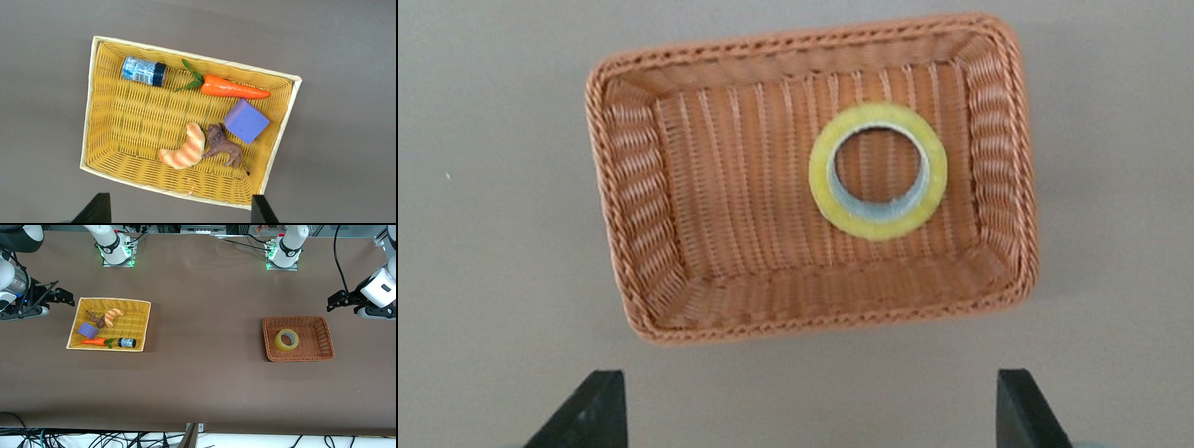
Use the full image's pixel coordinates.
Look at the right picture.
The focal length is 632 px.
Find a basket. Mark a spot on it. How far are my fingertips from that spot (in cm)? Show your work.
Where the fingertips would meet: at (813, 385), depth ≈ 16.4 cm
Basket: at (637, 190), depth ≈ 51.0 cm
Ahead = object depth - fingertip depth = 51.0 - 16.4 = 34.6 cm
Right of the fingertips ≈ -16.4 cm
Down from the fingertips ≈ -2.6 cm
Total distance = sqrt(ahead^2 + right^2 + down^2) = sqrt(34.6^2 + (-16.4)^2 + (-2.6)^2) = 38.4 cm
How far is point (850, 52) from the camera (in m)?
0.503
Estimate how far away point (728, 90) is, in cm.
53.8
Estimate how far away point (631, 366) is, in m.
0.585
